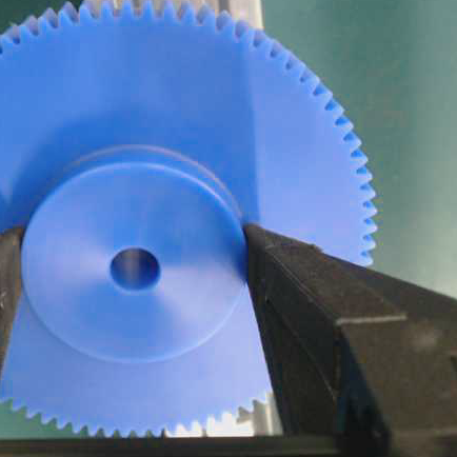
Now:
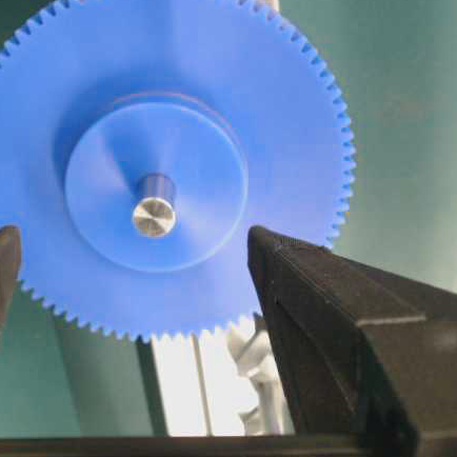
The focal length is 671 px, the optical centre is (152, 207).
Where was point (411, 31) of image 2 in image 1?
[389, 38]
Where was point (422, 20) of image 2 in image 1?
[400, 28]
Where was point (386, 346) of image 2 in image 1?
on the gripper
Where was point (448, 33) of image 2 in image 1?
[424, 40]
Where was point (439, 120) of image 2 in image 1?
[419, 124]
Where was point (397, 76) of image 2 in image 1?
[377, 81]
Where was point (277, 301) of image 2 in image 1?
on the gripper
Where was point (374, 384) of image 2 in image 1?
on the gripper
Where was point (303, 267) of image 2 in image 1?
on the gripper
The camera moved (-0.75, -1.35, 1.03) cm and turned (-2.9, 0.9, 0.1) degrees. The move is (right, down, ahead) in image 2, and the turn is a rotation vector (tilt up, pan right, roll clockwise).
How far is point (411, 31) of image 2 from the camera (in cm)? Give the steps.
Same point in image 1: (389, 38)
Lens distortion: small
Corrected for the turn = (389, 38) rotated by (2.9, -0.9, -0.1) degrees = (380, 2)
Disparity in x = 380 - 411 = -31 px
Pixels from centre = 380 - 152 = 228 px
Depth = (focal length · move right - pixels from centre · move ahead) / disparity = (671 · (-0.75) - 228 · 1.03) / (-31) = (-503.25 - 234.84) / (-31) = -738.09 / (-31) = 23.8 cm
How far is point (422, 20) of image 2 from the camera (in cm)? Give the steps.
Same point in image 1: (400, 28)
Lens distortion: small
Corrected for the turn = (400, 28) rotated by (2.9, -0.9, -0.1) degrees = (391, -8)
Disparity in x = 391 - 422 = -31 px
Pixels from centre = 391 - 152 = 239 px
Depth = (focal length · move right - pixels from centre · move ahead) / disparity = (671 · (-0.75) - 239 · 1.03) / (-31) = (-503.25 - 246.17) / (-31) = -749.42 / (-31) = 24.2 cm
